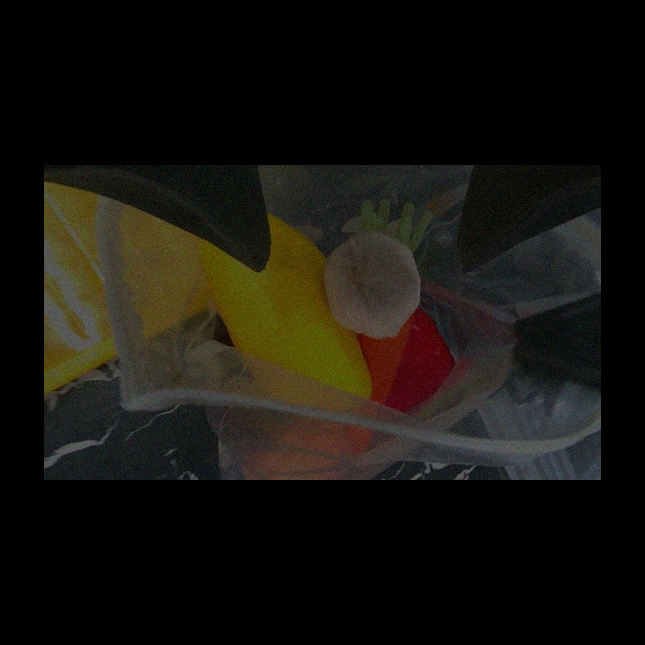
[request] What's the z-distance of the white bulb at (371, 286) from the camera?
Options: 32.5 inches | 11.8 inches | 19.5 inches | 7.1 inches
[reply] 7.1 inches
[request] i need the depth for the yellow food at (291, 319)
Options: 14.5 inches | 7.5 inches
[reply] 7.5 inches
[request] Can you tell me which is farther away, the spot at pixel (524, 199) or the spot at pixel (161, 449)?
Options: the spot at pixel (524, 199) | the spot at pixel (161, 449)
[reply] the spot at pixel (161, 449)
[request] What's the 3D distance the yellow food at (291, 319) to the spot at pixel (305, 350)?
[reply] 0.7 inches.
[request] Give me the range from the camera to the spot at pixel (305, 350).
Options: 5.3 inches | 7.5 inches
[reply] 7.5 inches
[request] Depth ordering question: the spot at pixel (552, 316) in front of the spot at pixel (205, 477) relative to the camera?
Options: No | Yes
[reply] Yes
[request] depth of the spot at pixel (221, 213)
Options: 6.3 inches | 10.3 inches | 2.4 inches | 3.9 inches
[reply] 3.9 inches
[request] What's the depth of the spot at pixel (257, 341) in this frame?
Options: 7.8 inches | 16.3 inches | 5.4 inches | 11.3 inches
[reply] 7.8 inches
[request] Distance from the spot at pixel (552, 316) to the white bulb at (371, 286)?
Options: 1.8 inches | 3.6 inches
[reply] 3.6 inches
